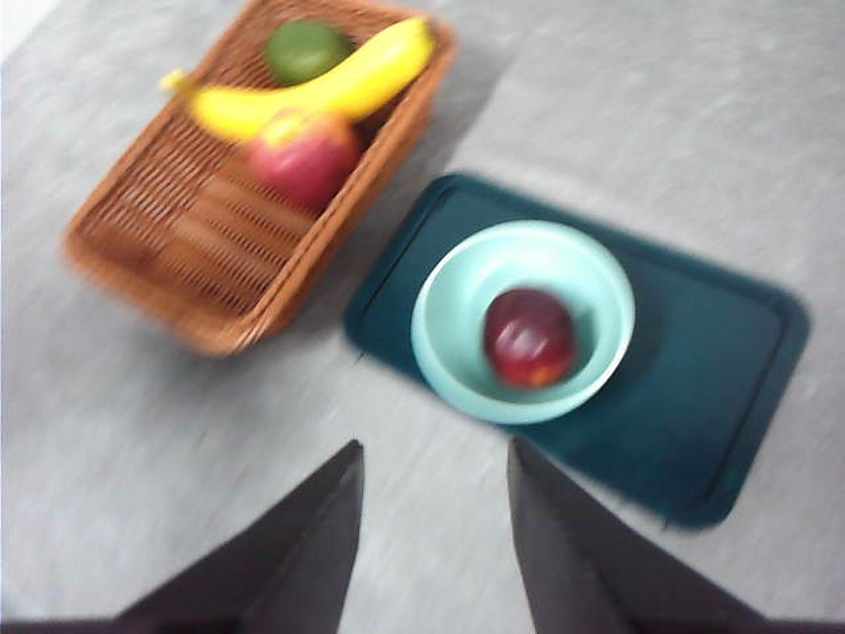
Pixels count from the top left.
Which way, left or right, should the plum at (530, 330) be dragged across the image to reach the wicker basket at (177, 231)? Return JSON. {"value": "left"}
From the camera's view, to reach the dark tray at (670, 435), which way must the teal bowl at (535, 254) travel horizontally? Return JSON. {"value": "right"}
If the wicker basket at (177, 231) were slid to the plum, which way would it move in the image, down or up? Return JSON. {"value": "down"}
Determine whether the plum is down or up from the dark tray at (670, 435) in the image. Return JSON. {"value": "up"}
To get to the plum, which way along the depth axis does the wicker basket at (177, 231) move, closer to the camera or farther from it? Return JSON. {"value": "closer"}
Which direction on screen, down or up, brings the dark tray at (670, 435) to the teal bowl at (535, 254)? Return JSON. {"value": "up"}
